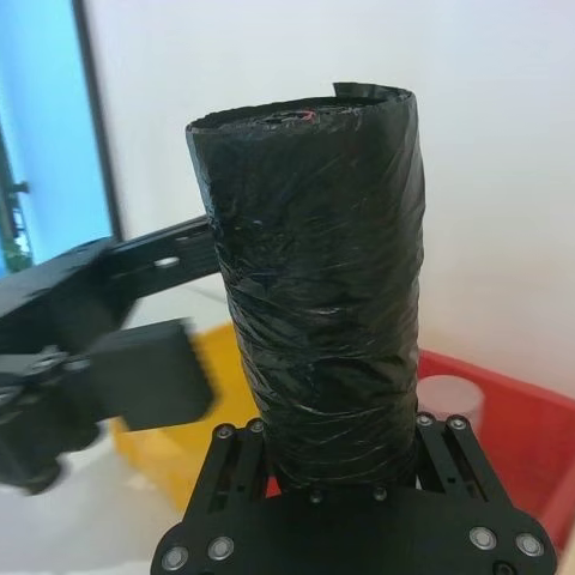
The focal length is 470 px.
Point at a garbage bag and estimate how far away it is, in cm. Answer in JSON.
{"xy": [313, 182], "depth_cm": 8.1}
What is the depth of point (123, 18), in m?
0.71
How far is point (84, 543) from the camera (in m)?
0.33
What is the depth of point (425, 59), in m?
0.41
